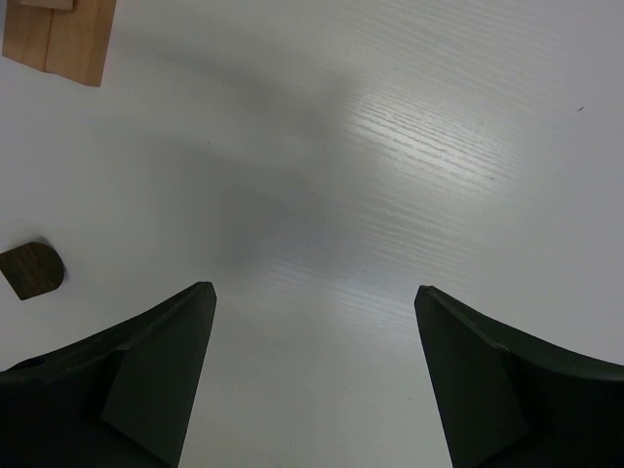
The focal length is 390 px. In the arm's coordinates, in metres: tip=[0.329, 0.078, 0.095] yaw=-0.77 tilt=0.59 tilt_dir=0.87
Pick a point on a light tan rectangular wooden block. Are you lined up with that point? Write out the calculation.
Light tan rectangular wooden block: at (81, 29)
Going straight down, the gripper lands at: (320, 226)
Error right in the picture: about -0.133 m
Error up in the picture: about 0.117 m
Picture right, in the arm's axes = (cos(yaw), sin(yaw)) = (cos(-0.77), sin(-0.77)) = (0.718, -0.696)
Picture up, in the arm's axes = (-sin(yaw), cos(yaw)) = (0.696, 0.718)
Move = error right * picture right + error up * picture up = -0.133 * (0.718, -0.696) + 0.117 * (0.696, 0.718) = (-0.014, 0.177) m
New position = tip + move = (0.329, 0.078) + (-0.014, 0.177) = (0.315, 0.255) m
Distance to move = sqrt((-0.014)^2 + 0.177^2) = 0.178 m
Lined up (within 0.02 m)? 0.178 >= 0.02, so no
